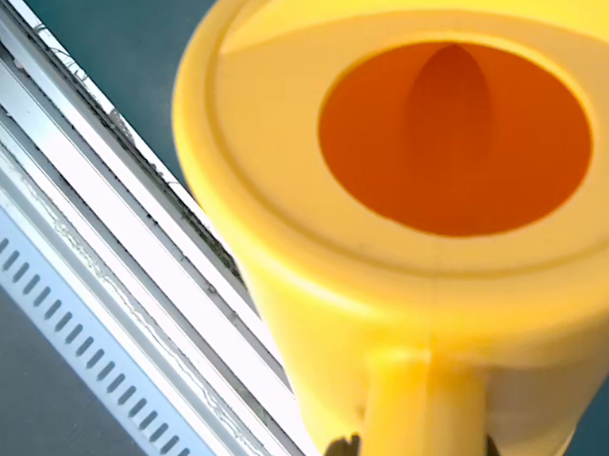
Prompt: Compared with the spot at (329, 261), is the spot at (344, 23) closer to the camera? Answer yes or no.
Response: no

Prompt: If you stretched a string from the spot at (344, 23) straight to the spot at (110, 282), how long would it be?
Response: ~34.3cm

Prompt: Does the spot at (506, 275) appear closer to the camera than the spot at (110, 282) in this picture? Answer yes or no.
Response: yes

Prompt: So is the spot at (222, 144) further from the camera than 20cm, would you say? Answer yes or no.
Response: no

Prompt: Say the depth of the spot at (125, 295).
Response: ~39.7cm

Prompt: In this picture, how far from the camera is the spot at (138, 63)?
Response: ~36.7cm

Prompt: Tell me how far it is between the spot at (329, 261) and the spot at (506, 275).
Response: ~2.2cm

